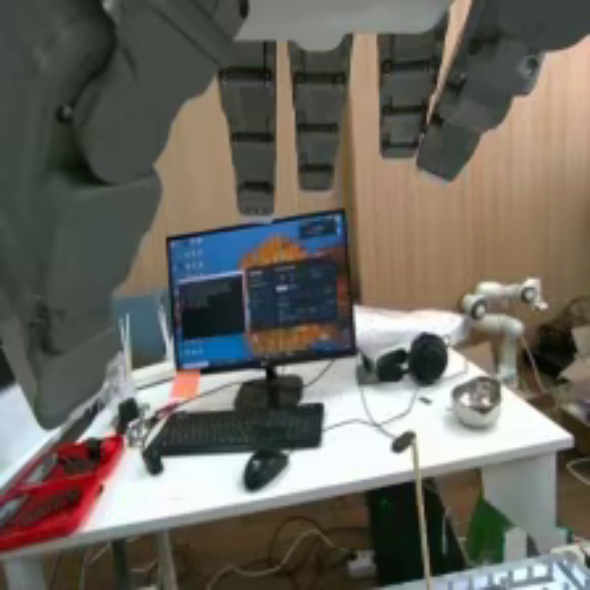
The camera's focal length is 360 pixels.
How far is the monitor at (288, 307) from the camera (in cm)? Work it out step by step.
Real size ≈ 53.0 cm
Edge pixels: (175, 317), (351, 303)
Size in pixels = √((351 - 175)² + (317 - 303)²) = 177 px
Distance = focal length × real size / size in pixels = 360 × 53.0 / 177 = 107.8 cm
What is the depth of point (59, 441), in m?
1.100
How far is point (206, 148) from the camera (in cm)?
261.0
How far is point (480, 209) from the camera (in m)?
2.635
